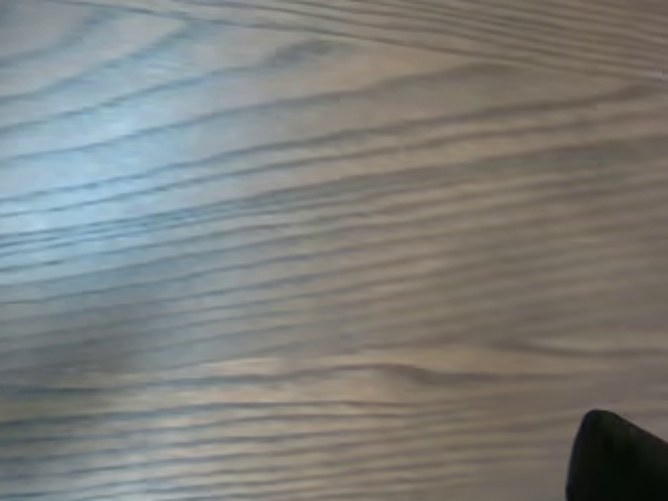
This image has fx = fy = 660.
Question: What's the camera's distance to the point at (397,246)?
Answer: Approx. 0.269 m.

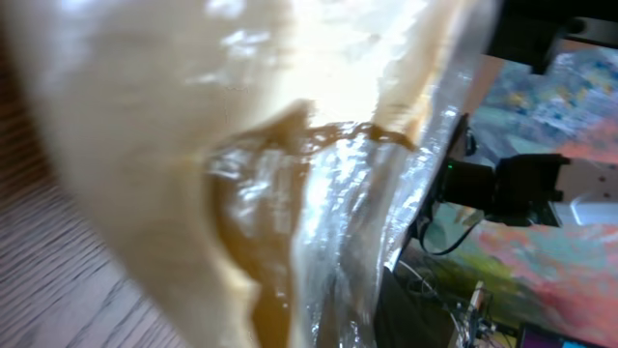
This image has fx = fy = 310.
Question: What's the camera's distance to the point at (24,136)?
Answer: Approx. 0.120 m.

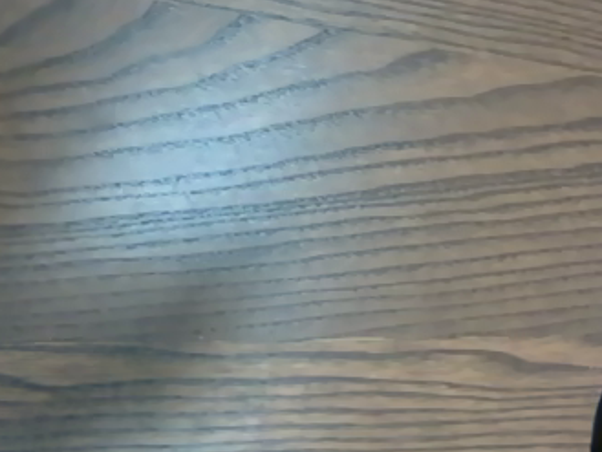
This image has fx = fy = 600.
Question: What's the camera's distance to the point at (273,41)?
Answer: Approx. 0.217 m.

